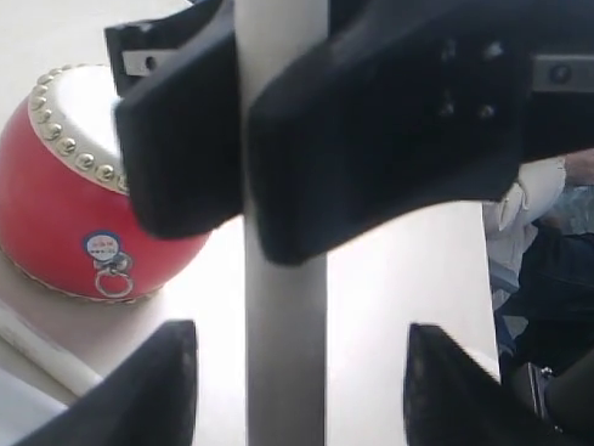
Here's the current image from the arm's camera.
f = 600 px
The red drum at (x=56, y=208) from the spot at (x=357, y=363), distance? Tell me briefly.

Estimated: 9.9 in.

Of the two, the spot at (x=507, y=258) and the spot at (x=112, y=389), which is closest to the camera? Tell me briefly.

That's the spot at (x=112, y=389).

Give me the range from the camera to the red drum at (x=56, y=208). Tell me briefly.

Close to 12.4 in.

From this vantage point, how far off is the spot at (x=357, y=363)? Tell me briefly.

Estimated at 18.0 in.

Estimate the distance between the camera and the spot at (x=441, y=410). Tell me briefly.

The spot at (x=441, y=410) sits about 3.8 in away.

